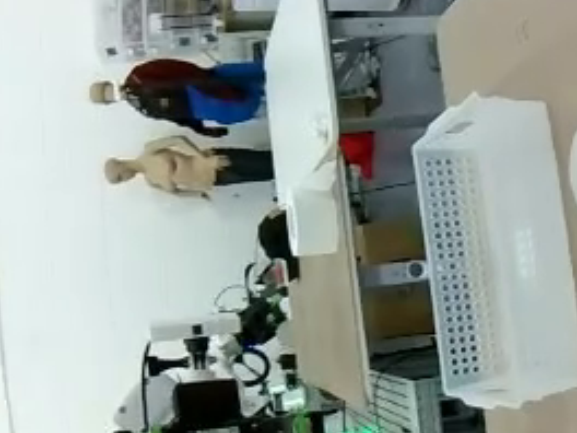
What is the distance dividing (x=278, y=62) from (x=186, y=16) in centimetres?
218.7

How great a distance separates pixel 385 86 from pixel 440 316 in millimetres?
3592

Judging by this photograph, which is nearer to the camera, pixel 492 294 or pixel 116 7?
pixel 492 294

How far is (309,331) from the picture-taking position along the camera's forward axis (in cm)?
247.6

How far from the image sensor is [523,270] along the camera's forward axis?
26.45 inches

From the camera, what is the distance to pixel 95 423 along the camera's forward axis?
405.3cm

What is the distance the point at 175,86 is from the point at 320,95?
2384mm

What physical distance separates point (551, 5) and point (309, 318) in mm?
1856

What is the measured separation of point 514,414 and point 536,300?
230mm

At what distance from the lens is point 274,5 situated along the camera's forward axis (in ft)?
11.559

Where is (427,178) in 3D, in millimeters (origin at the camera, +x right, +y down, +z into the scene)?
(155, -43, 878)

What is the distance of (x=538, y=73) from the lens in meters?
0.716

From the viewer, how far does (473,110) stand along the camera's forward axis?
2.396 ft

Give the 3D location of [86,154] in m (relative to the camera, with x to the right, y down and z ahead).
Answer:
(-1.130, -0.348, 4.314)

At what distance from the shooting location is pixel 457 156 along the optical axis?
2.902ft

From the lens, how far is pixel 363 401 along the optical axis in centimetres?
175.7

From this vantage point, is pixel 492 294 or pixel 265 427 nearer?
pixel 265 427

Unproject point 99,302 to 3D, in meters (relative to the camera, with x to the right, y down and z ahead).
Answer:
(-1.025, 0.459, 4.178)

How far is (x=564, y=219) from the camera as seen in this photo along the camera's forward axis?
2.265ft

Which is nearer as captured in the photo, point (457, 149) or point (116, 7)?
point (457, 149)

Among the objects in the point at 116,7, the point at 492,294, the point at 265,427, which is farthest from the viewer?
the point at 116,7

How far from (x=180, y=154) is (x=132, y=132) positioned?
0.342 meters

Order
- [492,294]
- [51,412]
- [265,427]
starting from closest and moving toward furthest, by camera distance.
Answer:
[265,427] → [492,294] → [51,412]
